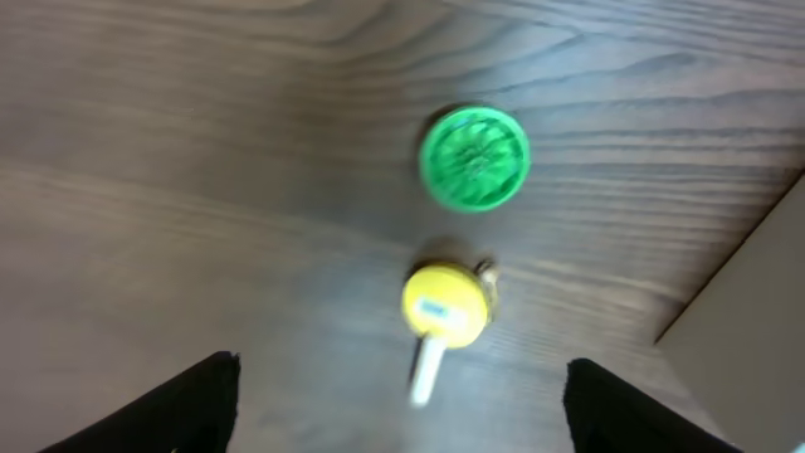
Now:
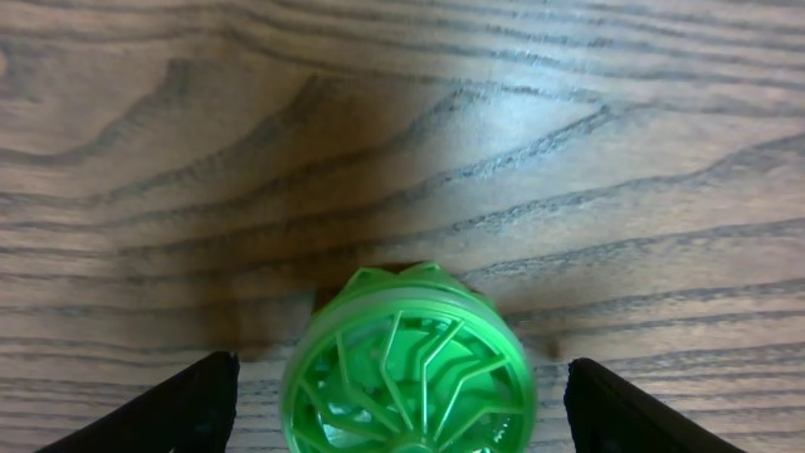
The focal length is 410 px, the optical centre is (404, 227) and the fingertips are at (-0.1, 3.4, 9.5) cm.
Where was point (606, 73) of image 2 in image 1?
[582, 17]
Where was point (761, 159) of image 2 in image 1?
[653, 64]
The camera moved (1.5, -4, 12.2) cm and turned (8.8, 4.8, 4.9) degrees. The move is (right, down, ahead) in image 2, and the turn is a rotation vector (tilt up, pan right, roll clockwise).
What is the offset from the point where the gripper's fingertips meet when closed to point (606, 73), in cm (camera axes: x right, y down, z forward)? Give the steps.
Same point in image 1: (582, 17)
Lens distortion: small
With the camera's turn undone = (582, 17) rotated by (-8.8, -4.8, -4.9) degrees = (519, 85)
Shift in x = 519 - 606 = -87 px
Pixels from centre = 519 - 404 = 115 px
Depth = (focal length · move right - pixels from centre · move ahead) / shift = (410 · 1.5 - 115 · 12.2) / (-87) = (615 - 1403) / (-87) = -788 / (-87) = 9.1 cm
Right of the camera = (x - centre x) · depth / focal length = (606 - 404) · 9.1 / 410 = 4.5 cm
Down from the camera = (y - centre y) · depth / focal length = (73 - 227) · 9.1 / 410 = -3.4 cm
From the fingertips = (right, down, depth) - fingertips = (4.5, -3.4, 9.1) - (-0.1, 3.4, 9.5) = (4.6, -6.8, -0.4) cm
Would closing now pinch that exact spot? no
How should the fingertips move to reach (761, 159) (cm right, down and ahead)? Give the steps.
Same point in image 1: (653, 64)
Lens distortion: small
With the camera's turn undone = (653, 64) rotated by (-8.8, -4.8, -4.9) degrees = (587, 121)
Shift in x = 587 - 761 = -174 px
Pixels from centre = 587 - 404 = 183 px
Depth = (focal length · move right - pixels from centre · move ahead) / shift = (410 · 1.5 - 183 · 12.2) / (-174) = (615 - 2232.6) / (-174) = -1617.6 / (-174) = 9.3 cm
Right of the camera = (x - centre x) · depth / focal length = (761 - 404) · 9.3 / 410 = 8.1 cm
Down from the camera = (y - centre y) · depth / focal length = (159 - 227) · 9.3 / 410 = -1.5 cm
From the fingertips = (right, down, depth) - fingertips = (8.1, -1.5, 9.3) - (-0.1, 3.4, 9.5) = (8.2, -4.9, -0.2) cm
Would closing now pinch that exact spot? no
